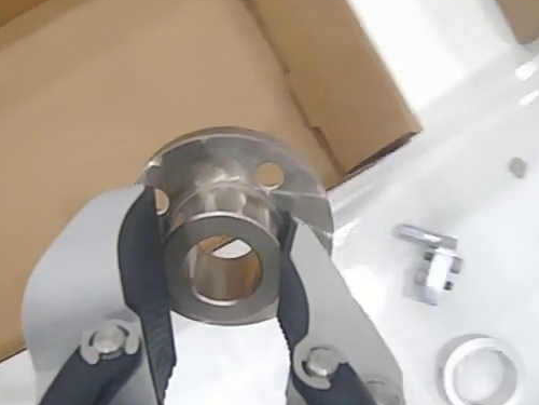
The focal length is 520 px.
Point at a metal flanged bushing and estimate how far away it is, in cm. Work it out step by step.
Pixel: (226, 188)
Endpoints: (219, 130), (267, 317)
Span in the image = √((267 − 219)² + (317 − 130)²) = 193 px
Real span ≈ 5.2 cm
Depth = focal length × real span ÷ span in the image = 520 × 5.2 ÷ 193 = 14.0 cm
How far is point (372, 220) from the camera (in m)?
0.330
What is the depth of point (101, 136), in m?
0.341
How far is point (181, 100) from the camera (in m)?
0.336
